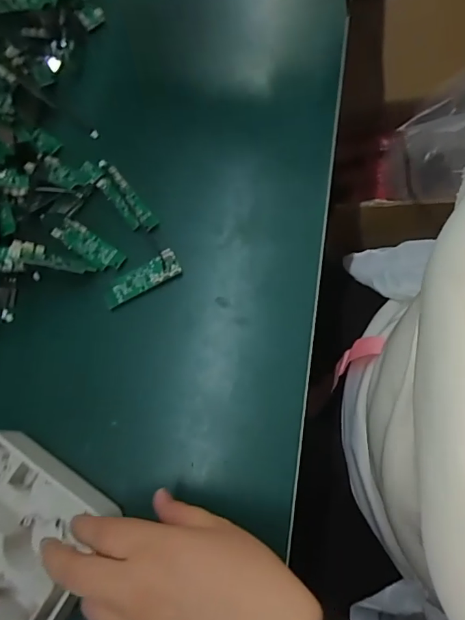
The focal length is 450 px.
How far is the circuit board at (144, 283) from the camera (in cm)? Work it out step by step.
Opposite edges: (106, 297), (177, 259)
True size ~ 7.0 cm
Size in the image = sqrt((177 - 106)**2 + (297 - 259)**2) = 81 px
Distance = focal length * true size / size in the image = 450 * 7.0 / 81 = 38.9 cm
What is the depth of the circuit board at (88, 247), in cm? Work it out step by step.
Opposite edges: (59, 225), (119, 268)
True size ~ 6.6 cm
Size in the image = sqrt((119 - 59)**2 + (268 - 225)**2) = 74 px
Distance = focal length * true size / size in the image = 450 * 6.6 / 74 = 40.1 cm
